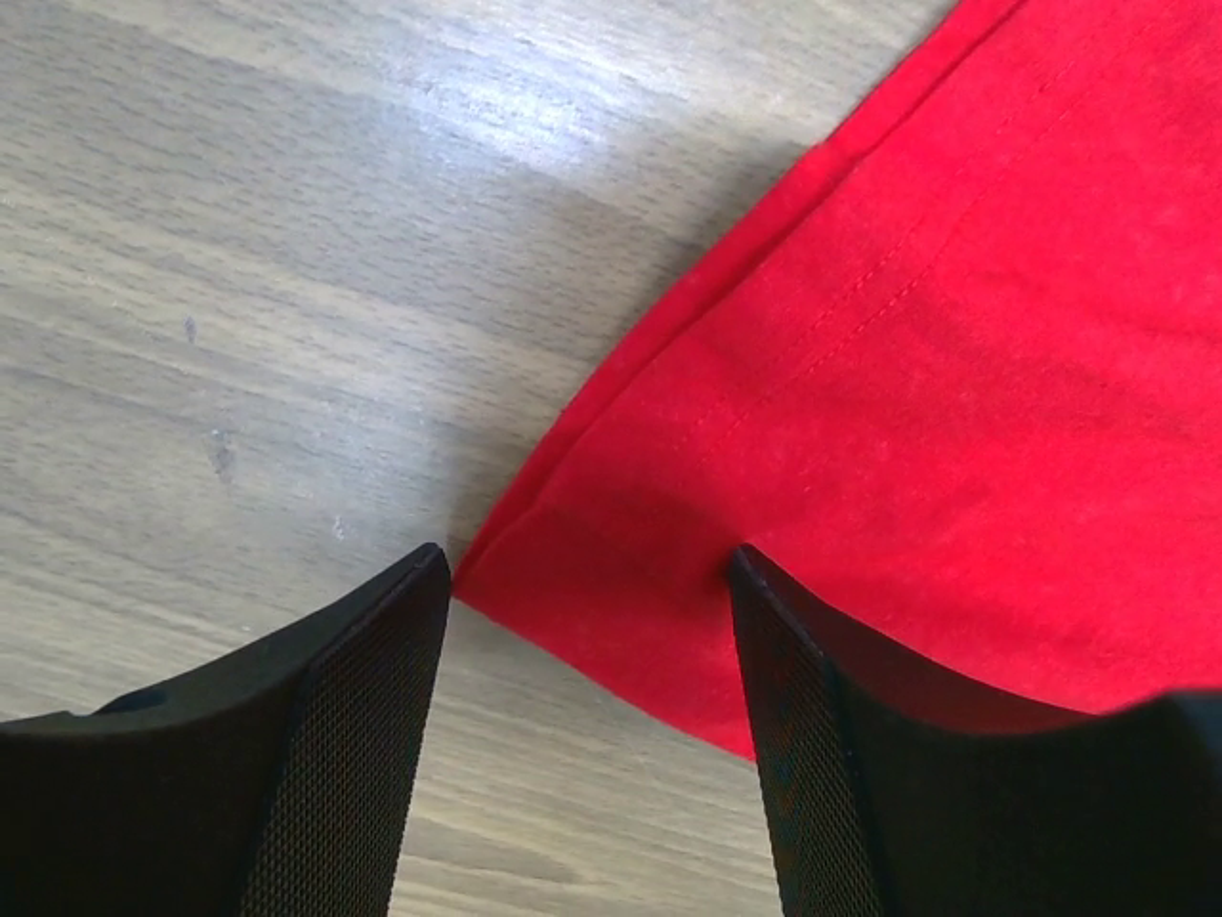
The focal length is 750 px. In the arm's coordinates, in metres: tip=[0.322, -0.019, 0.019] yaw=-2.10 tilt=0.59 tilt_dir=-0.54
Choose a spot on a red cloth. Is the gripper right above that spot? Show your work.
Red cloth: pixel (930, 383)
Where the gripper would land: (585, 551)
Error right in the image ≈ 0.066 m
Error up in the image ≈ 0.035 m
Image right, in the arm's axes = (cos(yaw), sin(yaw)) = (cos(-2.10), sin(-2.10)) = (-0.505, -0.863)
Image up, in the arm's axes = (-sin(yaw), cos(yaw)) = (0.863, -0.505)
Move = error right × image right + error up × image up = 0.066 × (-0.505, -0.863) + 0.035 × (0.863, -0.505) = (-0.003, -0.075) m
Goal = tip + move = (0.322, -0.019) + (-0.003, -0.075) = (0.319, -0.094) m
Distance to move = √((-0.003)² + (-0.075)²) = 0.075 m
Lined up (within 0.02 m)? 0.075 ≥ 0.02, so no
